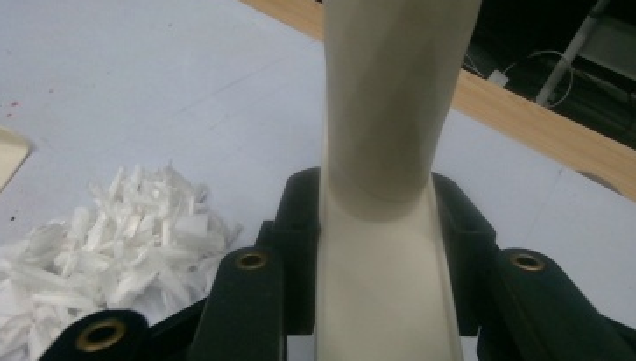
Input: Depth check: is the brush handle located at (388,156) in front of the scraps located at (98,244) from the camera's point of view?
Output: Yes
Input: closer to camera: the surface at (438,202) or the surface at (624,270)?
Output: The surface at (438,202)
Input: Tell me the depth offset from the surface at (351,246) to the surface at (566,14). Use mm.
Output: 1213 mm
